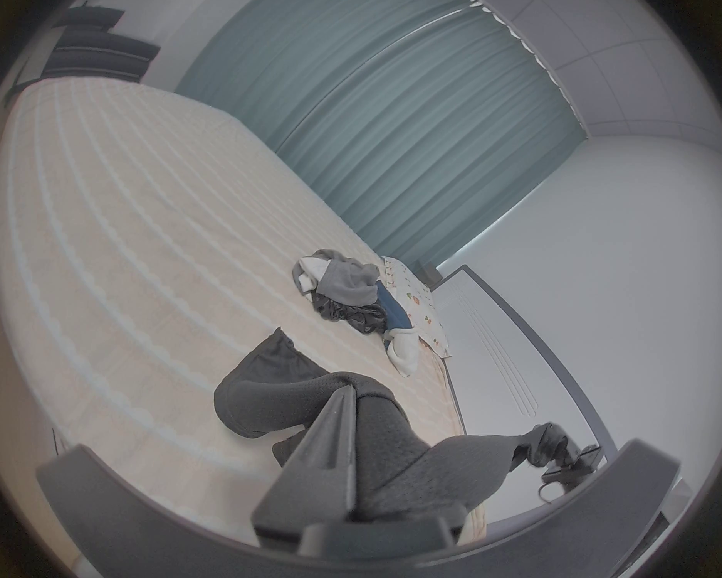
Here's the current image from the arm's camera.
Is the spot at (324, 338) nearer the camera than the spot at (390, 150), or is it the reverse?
the spot at (324, 338)
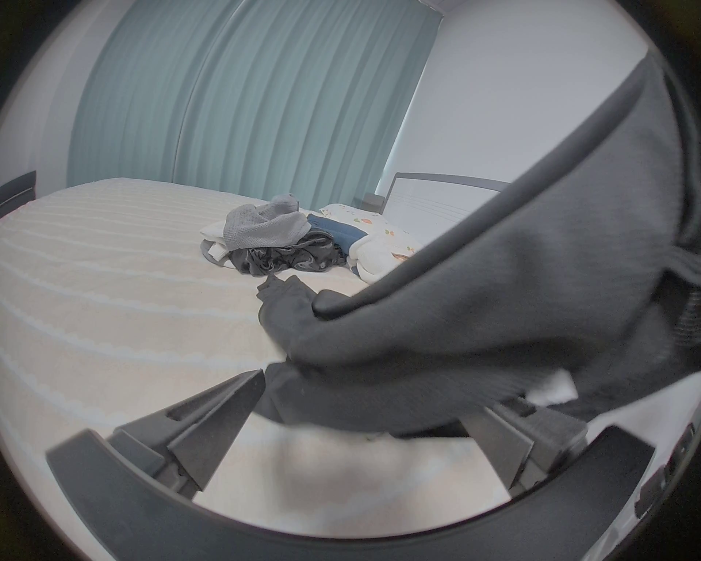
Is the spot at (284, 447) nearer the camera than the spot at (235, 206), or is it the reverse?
the spot at (284, 447)
